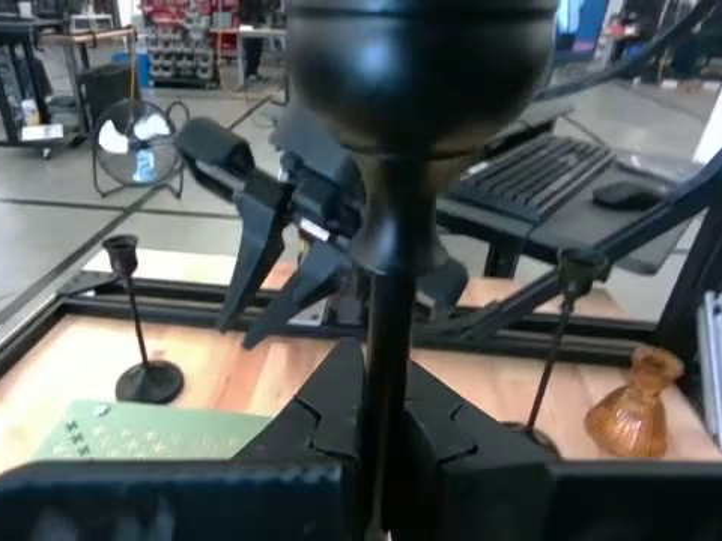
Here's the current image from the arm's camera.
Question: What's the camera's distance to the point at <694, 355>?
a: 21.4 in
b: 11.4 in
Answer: a

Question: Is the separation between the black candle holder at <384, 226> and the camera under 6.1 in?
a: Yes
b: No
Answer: a

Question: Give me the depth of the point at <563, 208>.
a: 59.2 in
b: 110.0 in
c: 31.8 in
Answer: c

